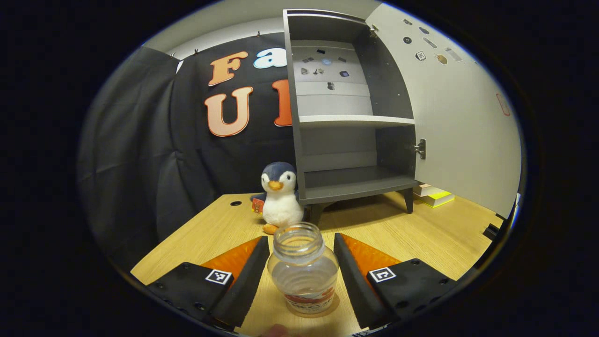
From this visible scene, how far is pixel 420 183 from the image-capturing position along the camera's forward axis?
1.057 feet

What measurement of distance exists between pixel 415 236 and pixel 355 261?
1.137 feet

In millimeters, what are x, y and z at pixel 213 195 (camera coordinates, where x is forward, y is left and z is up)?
(847, 551, -182)

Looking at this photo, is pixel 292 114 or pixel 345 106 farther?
pixel 345 106

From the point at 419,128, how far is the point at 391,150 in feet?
0.602

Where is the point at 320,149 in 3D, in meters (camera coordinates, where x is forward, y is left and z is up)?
(0.577, -0.085, 0.096)

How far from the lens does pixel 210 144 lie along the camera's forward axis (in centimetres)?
75.8

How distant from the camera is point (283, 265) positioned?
0.334 ft

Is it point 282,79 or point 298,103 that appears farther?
point 282,79

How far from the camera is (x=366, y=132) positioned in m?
0.568

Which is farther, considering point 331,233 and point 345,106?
point 345,106

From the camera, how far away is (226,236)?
1.253 ft

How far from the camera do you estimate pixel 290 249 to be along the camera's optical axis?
103 millimetres

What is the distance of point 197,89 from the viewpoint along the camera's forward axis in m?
0.675

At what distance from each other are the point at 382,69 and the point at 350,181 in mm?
513

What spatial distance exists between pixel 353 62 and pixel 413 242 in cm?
85.1

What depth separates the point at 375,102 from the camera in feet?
1.705

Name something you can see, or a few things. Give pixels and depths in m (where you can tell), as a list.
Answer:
- bottle (304, 269): 0.098 m
- coaster (329, 310)
- tabletop (420, 234)
